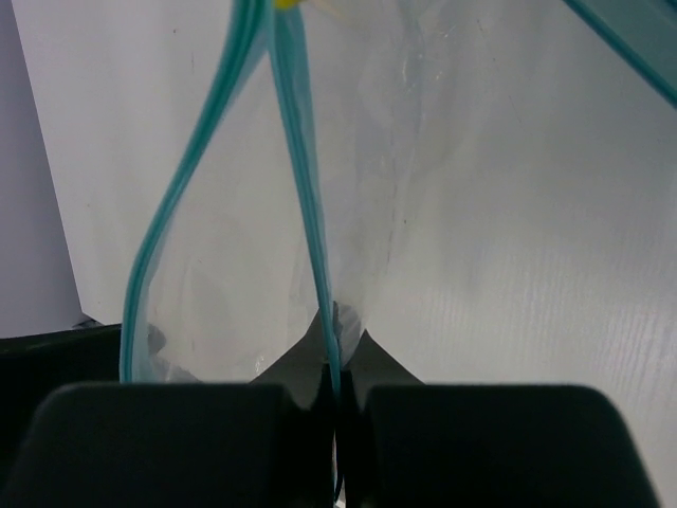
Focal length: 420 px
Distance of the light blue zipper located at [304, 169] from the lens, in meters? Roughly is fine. 0.29 meters
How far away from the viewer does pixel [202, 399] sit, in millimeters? 34 millimeters
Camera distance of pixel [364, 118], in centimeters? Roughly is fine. 25 centimeters
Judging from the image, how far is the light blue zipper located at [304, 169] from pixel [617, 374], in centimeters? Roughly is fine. 22 centimeters
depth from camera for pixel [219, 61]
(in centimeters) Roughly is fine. 31 centimeters
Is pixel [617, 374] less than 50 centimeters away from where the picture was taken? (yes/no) yes
